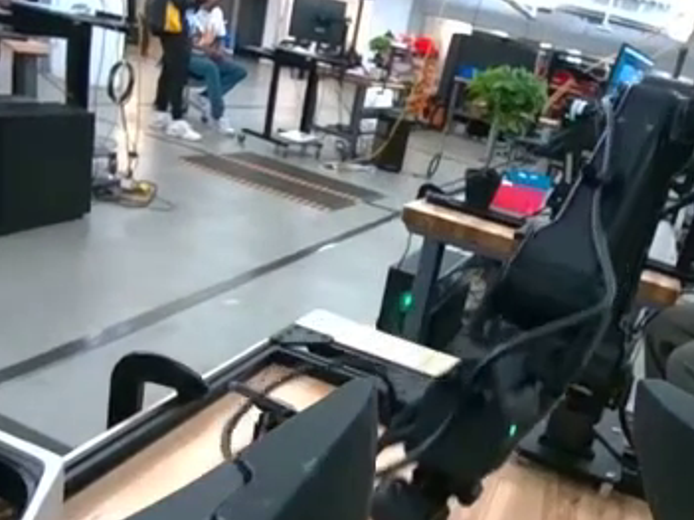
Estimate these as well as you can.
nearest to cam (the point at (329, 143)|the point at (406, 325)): The point at (406, 325).
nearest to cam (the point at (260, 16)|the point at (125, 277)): The point at (125, 277).
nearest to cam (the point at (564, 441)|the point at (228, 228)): The point at (564, 441).
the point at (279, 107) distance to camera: 5.88 m.
